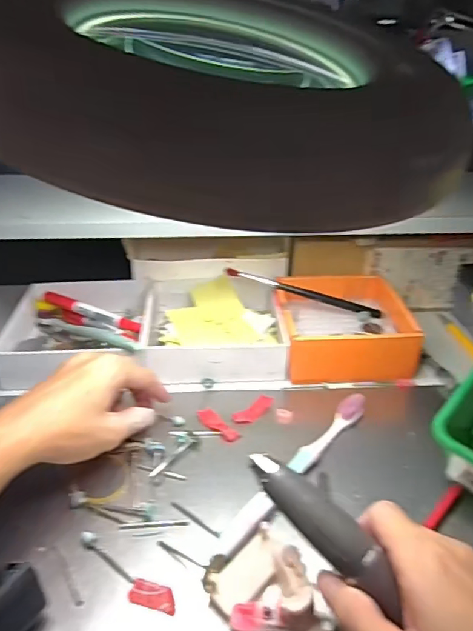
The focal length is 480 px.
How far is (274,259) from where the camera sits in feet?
1.757

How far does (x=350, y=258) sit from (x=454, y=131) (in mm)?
385

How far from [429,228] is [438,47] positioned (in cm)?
164.1

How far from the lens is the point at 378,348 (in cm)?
44.4

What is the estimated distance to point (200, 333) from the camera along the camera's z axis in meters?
0.468

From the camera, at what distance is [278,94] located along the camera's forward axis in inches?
7.53

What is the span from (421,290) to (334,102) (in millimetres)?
389

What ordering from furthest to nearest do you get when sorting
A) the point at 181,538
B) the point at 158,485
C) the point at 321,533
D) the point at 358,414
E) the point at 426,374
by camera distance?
the point at 426,374
the point at 358,414
the point at 158,485
the point at 181,538
the point at 321,533

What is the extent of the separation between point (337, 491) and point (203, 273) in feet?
0.922

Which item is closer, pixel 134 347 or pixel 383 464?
pixel 383 464

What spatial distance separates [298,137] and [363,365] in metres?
0.298

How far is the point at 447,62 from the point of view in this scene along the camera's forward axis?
67.91 inches

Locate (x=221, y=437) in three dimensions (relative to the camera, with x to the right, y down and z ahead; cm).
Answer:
(-1.1, 9.6, 38.0)

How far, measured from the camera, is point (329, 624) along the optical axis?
245mm

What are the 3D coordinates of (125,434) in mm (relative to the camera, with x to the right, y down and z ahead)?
(-78, 83, 339)

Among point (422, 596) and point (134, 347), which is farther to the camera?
point (134, 347)

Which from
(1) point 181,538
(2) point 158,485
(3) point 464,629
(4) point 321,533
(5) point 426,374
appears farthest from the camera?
(5) point 426,374

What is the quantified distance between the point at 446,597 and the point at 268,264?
0.379 meters

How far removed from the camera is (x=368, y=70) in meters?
0.203

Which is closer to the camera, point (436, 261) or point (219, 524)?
point (219, 524)

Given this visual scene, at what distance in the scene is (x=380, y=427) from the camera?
1.286 ft

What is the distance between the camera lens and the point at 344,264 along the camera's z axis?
1.903 ft

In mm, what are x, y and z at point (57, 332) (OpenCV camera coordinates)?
(-193, 18, 520)
